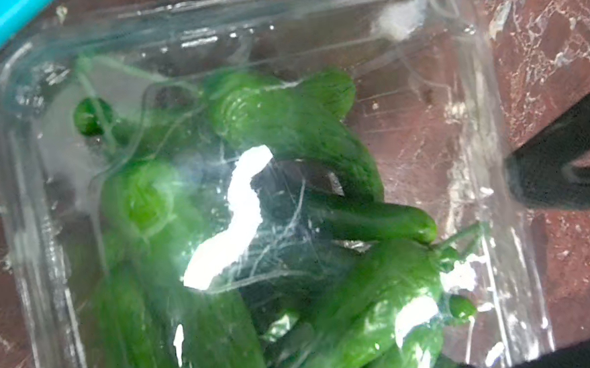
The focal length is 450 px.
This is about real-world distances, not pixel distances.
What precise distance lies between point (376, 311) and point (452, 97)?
114 mm

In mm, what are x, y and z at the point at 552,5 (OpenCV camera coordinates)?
(118, -79, 225)

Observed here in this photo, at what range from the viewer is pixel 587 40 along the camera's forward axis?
9.15 inches

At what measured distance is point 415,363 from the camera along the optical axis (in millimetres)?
134

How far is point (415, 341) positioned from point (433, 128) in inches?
3.88

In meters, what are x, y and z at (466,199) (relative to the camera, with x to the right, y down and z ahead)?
(0.072, 0.005, 0.212)

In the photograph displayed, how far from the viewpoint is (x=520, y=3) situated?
218mm

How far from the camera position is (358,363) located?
0.13 metres

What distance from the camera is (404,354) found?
13.2 centimetres

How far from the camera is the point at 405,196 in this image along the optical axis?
0.658 ft

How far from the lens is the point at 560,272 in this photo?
23.0 cm

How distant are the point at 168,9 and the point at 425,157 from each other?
12.2 cm

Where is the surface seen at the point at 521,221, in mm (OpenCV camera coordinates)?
(98, 14, 222)

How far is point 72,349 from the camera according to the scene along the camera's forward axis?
155 mm

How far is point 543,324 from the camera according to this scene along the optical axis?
22.8cm
